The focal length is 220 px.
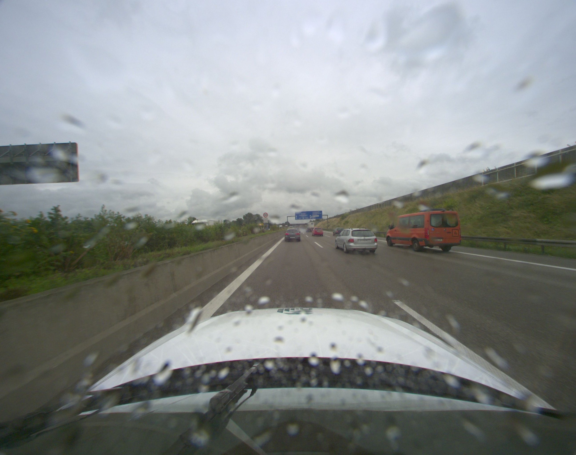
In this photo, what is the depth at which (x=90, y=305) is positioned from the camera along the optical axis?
8.23 feet

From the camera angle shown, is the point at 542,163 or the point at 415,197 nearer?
the point at 542,163

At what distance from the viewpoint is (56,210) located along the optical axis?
3.79 m

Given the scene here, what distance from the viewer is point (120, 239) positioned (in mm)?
5083

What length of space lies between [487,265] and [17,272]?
12287mm

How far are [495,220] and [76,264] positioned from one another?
26943mm

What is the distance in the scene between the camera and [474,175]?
30202 mm

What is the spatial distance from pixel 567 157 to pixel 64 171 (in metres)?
42.9

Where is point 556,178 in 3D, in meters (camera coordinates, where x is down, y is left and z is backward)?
(-4.12, -23.04, -18.78)

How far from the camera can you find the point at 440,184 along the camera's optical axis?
3737 centimetres

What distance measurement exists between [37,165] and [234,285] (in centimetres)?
2116

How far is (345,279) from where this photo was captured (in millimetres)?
6232

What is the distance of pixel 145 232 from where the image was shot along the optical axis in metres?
5.93

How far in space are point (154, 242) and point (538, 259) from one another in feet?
51.0

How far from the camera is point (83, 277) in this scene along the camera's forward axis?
2631mm

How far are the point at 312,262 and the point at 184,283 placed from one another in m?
5.70

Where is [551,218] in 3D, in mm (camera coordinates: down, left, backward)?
(-554, -18370, -15258)

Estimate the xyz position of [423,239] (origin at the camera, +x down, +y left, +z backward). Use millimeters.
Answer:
(753, -7544, -12414)

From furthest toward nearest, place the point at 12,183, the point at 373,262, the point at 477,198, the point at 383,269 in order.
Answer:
1. the point at 477,198
2. the point at 12,183
3. the point at 373,262
4. the point at 383,269

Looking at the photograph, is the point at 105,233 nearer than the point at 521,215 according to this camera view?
Yes

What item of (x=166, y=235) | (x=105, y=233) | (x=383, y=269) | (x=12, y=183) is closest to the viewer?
(x=105, y=233)

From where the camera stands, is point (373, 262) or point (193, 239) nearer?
point (373, 262)

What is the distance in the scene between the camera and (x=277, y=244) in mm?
18756
